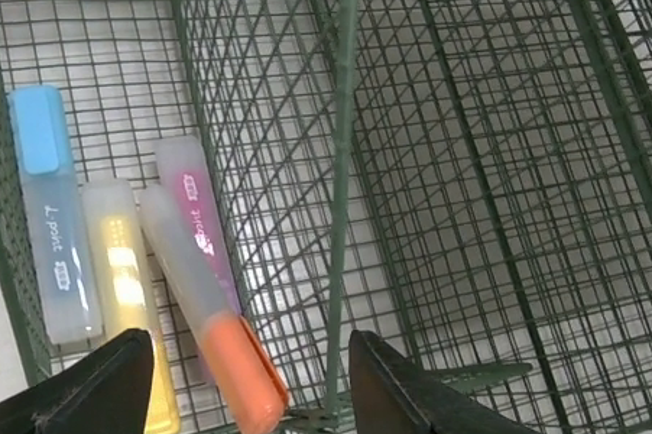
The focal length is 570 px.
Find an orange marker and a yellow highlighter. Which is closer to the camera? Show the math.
Orange marker: at (253, 389), depth ≈ 19.9 cm
Yellow highlighter: at (114, 235), depth ≈ 24.7 cm
Compare the depths: 19.9 < 24.7
Closer to the camera: orange marker
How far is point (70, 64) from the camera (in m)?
0.28
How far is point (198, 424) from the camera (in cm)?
25.4
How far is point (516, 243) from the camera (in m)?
0.32
